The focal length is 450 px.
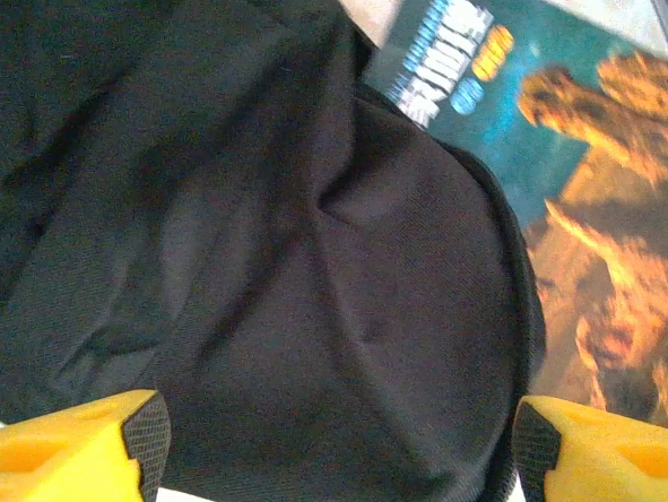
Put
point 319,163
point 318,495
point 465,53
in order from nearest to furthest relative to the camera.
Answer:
point 318,495, point 319,163, point 465,53

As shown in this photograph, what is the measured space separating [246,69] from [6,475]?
0.576 feet

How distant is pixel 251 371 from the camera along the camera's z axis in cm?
18.4

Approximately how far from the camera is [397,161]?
18.3 centimetres

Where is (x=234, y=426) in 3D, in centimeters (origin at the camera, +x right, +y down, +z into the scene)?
(-4.1, 7.3, 18.3)

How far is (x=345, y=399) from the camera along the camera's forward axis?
0.531ft

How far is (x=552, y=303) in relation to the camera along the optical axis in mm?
192

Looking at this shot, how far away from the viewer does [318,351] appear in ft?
0.563

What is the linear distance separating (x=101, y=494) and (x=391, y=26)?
221mm

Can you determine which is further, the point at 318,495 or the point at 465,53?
the point at 465,53

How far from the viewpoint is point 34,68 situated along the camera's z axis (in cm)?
21.4

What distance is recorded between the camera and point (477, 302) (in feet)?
0.557

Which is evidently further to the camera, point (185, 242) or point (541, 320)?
point (185, 242)

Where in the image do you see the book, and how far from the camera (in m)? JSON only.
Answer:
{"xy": [593, 205], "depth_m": 0.183}

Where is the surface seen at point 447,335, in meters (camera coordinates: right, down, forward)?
(0.042, 0.031, 0.165)

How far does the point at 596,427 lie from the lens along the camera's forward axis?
0.245ft

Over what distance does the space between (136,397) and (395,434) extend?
0.306 feet

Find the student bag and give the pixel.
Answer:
(266, 261)

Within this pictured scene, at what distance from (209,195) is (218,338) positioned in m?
0.064
